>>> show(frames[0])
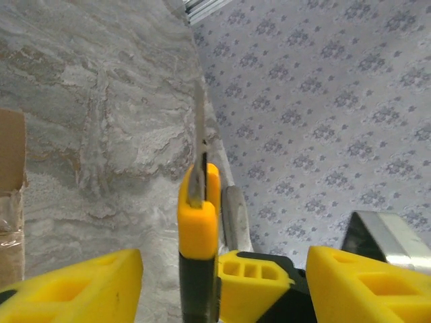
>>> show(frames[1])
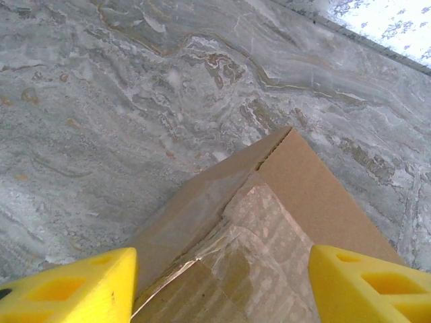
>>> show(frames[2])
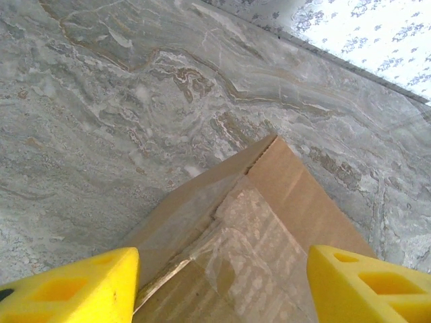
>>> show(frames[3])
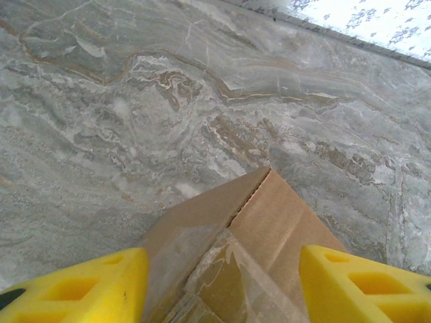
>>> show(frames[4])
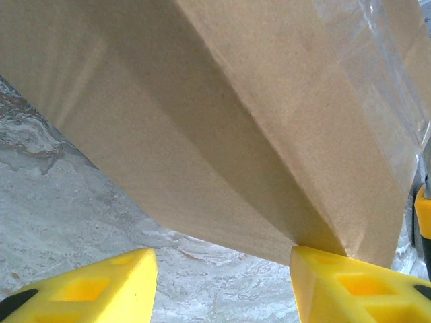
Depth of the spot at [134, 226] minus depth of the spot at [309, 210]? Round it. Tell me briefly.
Roughly 0.13m farther from the camera.
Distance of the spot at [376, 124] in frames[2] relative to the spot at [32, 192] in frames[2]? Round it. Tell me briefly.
Roughly 0.56m.
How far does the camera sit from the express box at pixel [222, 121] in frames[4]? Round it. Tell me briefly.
0.06m or so.
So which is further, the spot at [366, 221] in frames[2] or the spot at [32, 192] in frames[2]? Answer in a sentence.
The spot at [366, 221] in frames[2] is more distant.
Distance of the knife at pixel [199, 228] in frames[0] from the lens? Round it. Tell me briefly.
Maybe 0.08m.
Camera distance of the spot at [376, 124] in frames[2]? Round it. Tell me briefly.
Roughly 0.52m.
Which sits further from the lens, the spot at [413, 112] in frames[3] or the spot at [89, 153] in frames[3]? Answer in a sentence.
The spot at [413, 112] in frames[3] is the more distant one.
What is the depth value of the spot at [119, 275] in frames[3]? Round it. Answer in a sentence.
It's roughly 0.07m from the lens.
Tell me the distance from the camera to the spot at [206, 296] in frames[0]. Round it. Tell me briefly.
About 0.10m from the camera.
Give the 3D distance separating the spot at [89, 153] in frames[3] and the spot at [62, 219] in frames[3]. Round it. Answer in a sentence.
They're about 0.06m apart.
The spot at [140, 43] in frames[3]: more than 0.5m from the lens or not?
no
